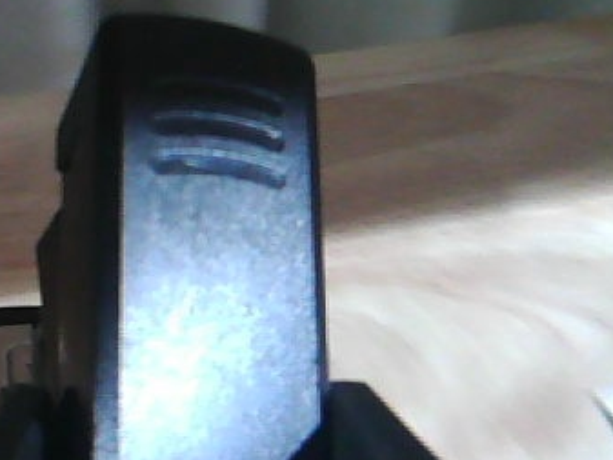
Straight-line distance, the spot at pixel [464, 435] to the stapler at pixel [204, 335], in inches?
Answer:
about 6.2 in
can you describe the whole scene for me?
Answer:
a dark, blocky object that looks like a stapler stands close to the camera, with curved ridges near its top end and a bluish-white glare on its face. behind it is a light wood-grain surface, partly in shadow, with a blurry greyish backdrop at the top. dark shapes, probably the gripper's fingers, poke in along the bottom edge.
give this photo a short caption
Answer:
black ridged object close up on wood
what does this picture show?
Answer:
a close-up of a shiny black object with curved ridges, probably a stapler, in front of a pale wooden surface.
